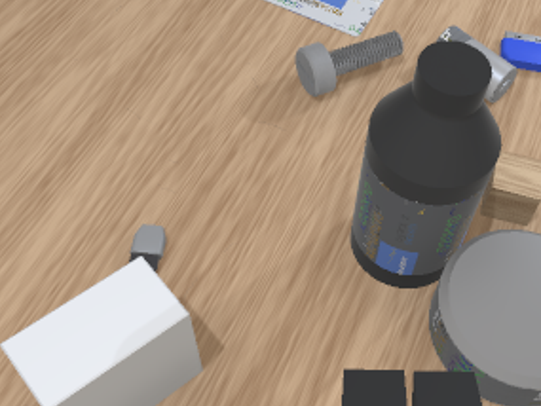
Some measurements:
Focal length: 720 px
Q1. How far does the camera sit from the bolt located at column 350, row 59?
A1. 438 mm

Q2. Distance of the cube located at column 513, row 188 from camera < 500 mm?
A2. yes

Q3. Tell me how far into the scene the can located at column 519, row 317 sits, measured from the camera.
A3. 325 mm

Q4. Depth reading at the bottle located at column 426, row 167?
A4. 294 mm

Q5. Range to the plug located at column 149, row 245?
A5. 381 mm

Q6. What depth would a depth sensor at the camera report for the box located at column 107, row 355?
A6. 286 mm

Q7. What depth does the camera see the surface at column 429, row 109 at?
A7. 282 mm

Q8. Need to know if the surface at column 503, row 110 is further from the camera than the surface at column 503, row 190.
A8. yes

